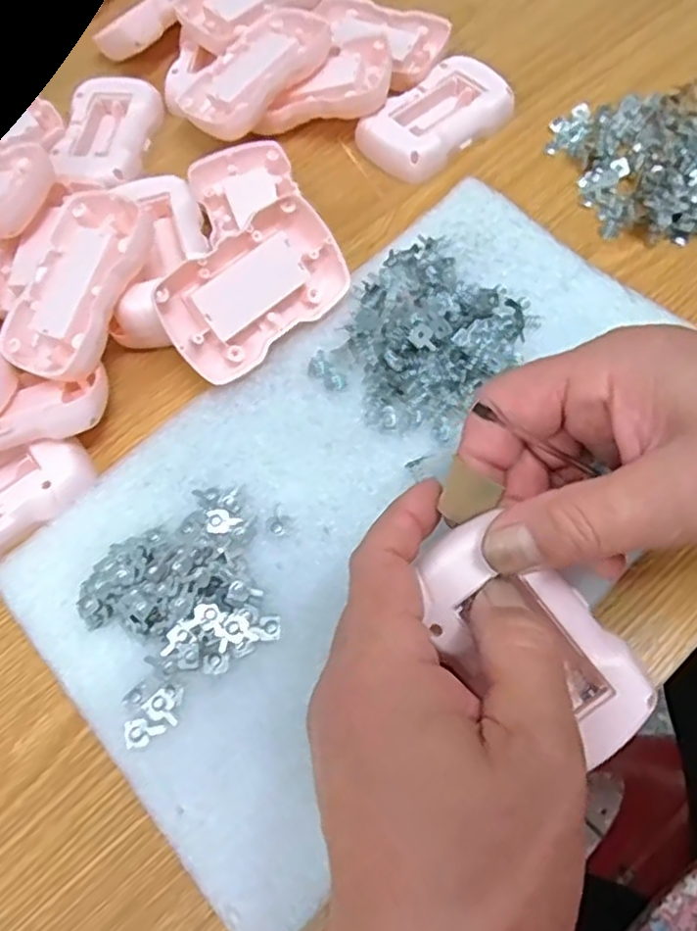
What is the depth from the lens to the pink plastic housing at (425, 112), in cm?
38.5
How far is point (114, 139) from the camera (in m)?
0.388
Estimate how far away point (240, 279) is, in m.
0.311
